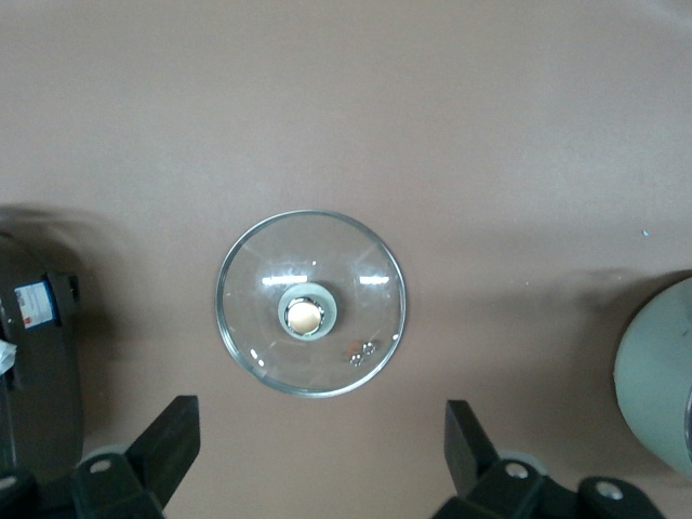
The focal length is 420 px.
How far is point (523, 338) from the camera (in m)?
0.526
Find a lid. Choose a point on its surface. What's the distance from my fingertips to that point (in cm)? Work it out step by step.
Where the fingertips would meet: pixel (323, 422), depth ~ 16.4 cm
Lid: pixel (310, 306), depth ~ 47.3 cm
Ahead = object depth - fingertip depth = 47.3 - 16.4 = 30.9 cm
Right of the fingertips ~ -3.3 cm
Down from the fingertips ~ -1.5 cm
Straight-line distance = sqrt(ahead**2 + right**2 + down**2) = sqrt(30.9**2 + (-3.3)**2 + (-1.5)**2) = 31.1 cm
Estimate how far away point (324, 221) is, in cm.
51.8
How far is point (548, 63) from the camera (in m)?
0.486
